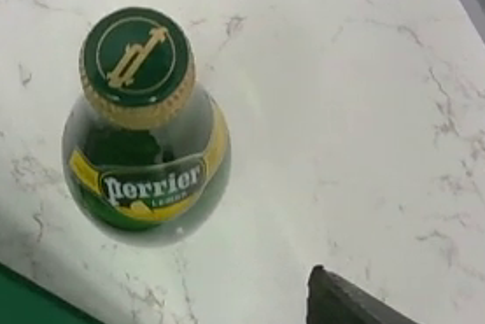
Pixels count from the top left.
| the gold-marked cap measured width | 0.026 m |
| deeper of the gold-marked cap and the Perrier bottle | the Perrier bottle |
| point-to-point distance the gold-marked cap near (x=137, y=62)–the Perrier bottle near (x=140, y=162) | 0.047 m |
